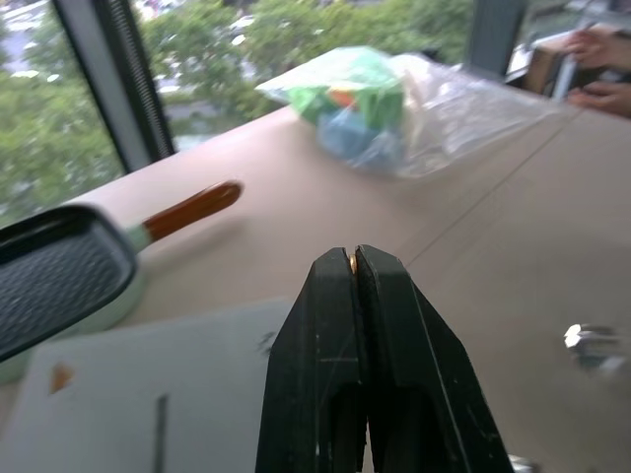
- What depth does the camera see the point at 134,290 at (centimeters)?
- 35cm
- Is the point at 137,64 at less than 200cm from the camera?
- yep
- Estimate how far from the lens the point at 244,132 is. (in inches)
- 23in
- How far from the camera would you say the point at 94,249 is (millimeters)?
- 376mm
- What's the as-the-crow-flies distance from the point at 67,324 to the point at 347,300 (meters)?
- 0.32m
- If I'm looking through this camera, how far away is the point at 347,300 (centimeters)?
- 7cm
